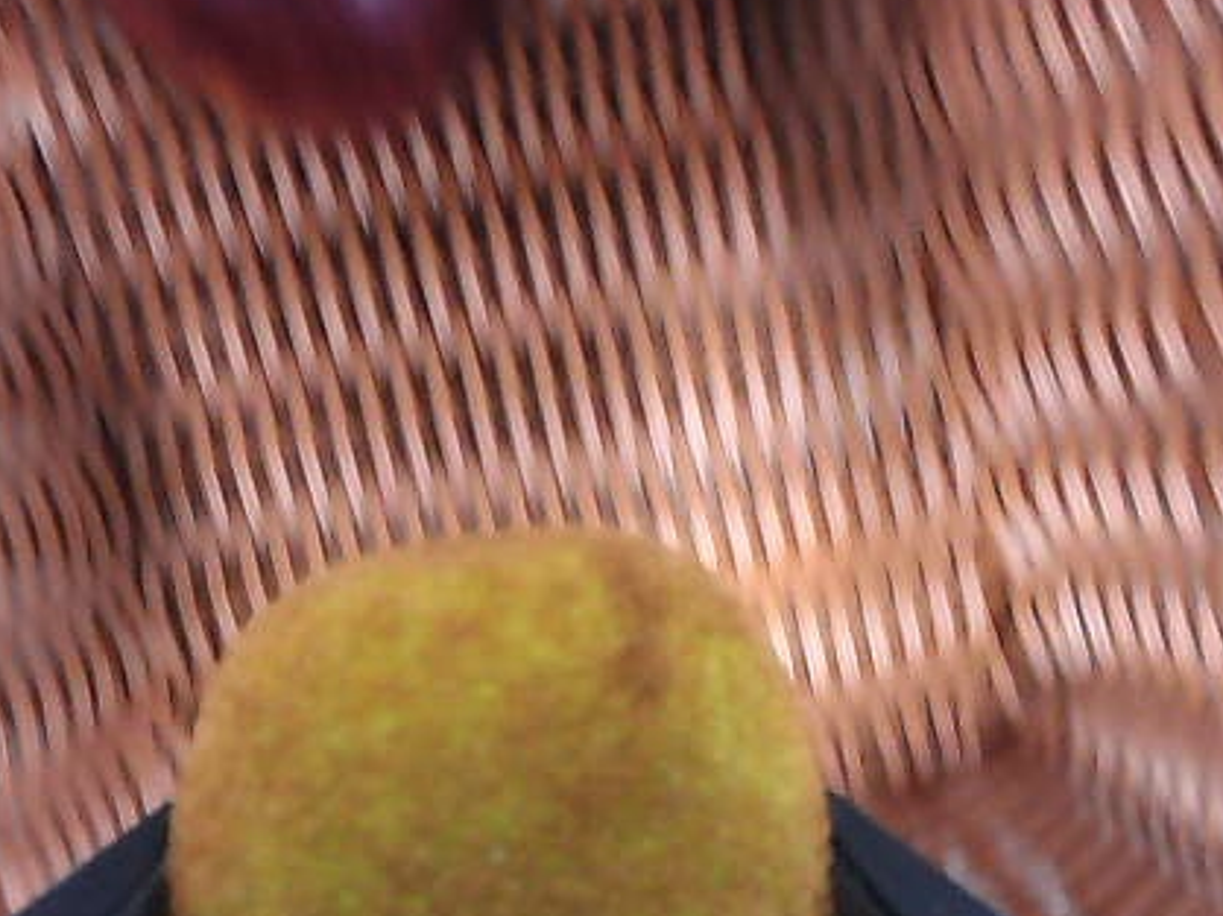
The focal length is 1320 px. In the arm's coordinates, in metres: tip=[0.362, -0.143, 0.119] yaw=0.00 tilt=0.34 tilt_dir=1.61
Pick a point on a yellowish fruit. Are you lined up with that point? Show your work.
Yellowish fruit: pixel (504, 873)
Spot straight below the gripper: (512, 835)
Offset right in the picture ~ 0.000 m
Offset up in the picture ~ 0.004 m
Picture right, in the arm's axes = (cos(yaw), sin(yaw)) = (cos(0.00), sin(0.00)) = (1.000, 0.000)
Picture up, in the arm's axes = (-sin(yaw), cos(yaw)) = (0.000, 1.000)
Move = offset right * picture right + offset up * picture up = 0.000 * (1.000, 0.000) + 0.004 * (0.000, 1.000) = (0.000, 0.004) m
Target = tip + move = (0.362, -0.143) + (0.000, 0.004) = (0.362, -0.139) m
Distance to move = sqrt(0.000**2 + 0.004**2) = 0.004 m
Lined up (within 0.02 m)? 0.004 < 0.02, so yes
